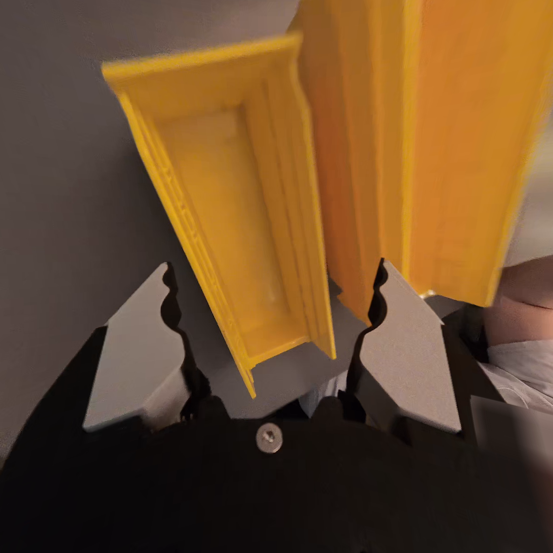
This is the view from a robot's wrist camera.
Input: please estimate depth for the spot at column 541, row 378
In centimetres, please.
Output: 42.6
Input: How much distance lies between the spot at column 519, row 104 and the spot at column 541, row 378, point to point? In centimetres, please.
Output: 52.7
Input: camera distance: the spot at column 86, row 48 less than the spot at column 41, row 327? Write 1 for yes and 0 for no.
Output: 1
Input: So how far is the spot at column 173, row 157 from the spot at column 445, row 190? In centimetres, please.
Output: 25.5
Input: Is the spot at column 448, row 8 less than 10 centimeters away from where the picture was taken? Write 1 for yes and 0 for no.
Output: 0
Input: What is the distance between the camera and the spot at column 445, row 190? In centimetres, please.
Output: 21.4
